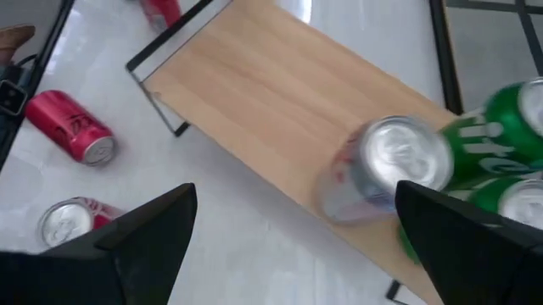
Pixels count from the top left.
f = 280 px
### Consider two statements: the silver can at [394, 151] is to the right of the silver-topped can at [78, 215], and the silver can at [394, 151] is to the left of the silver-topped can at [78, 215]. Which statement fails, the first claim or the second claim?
the second claim

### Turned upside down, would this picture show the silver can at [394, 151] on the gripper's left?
yes

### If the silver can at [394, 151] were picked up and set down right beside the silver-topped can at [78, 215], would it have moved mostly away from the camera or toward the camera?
away from the camera

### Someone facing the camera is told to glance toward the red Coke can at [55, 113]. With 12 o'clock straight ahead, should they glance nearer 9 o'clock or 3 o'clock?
3 o'clock

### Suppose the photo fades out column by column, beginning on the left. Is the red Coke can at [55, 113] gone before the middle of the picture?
yes

